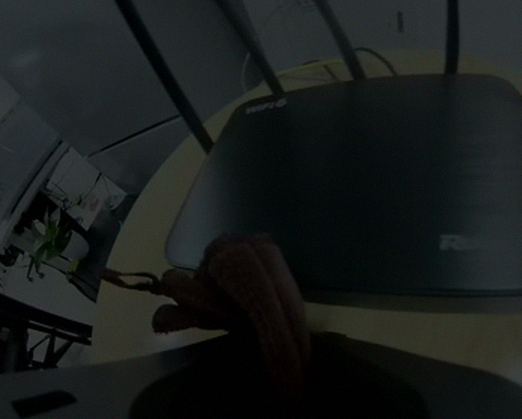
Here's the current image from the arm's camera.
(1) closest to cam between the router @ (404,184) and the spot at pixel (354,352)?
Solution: The spot at pixel (354,352).
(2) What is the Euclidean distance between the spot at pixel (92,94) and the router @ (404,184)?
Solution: Around 65.7 centimetres.
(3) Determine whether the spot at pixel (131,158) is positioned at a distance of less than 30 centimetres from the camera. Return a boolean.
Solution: False
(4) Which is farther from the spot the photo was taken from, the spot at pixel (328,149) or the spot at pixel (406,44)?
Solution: The spot at pixel (406,44).
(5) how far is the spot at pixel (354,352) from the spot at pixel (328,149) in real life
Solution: Around 10.7 centimetres.
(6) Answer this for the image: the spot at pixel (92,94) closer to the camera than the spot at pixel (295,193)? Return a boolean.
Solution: False
